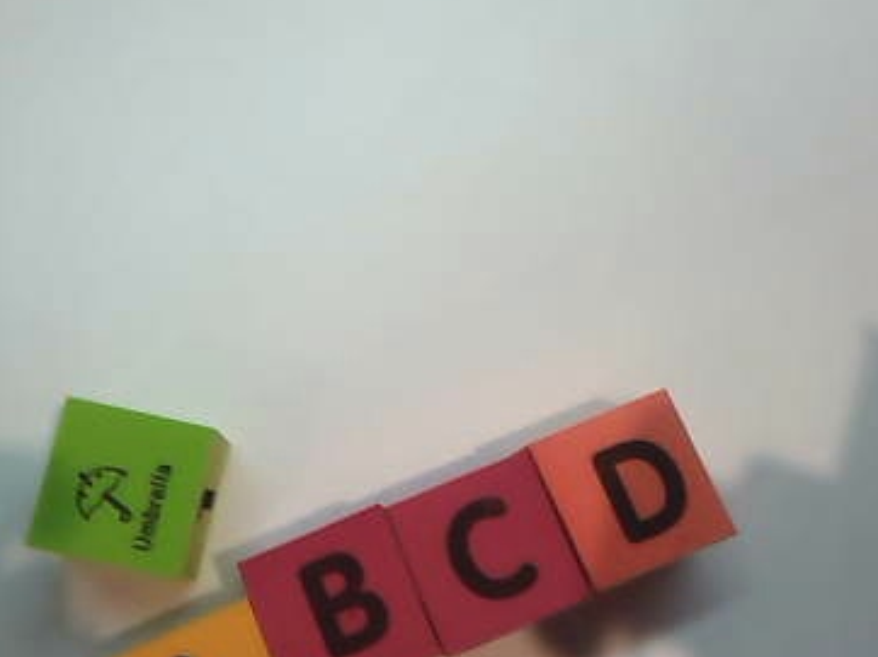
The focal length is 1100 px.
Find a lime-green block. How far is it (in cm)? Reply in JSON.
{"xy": [129, 483], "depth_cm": 36.1}
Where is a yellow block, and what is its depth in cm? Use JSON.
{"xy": [221, 641], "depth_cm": 34.8}
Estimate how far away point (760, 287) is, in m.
0.425
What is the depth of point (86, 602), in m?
0.401
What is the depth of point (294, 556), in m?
0.354
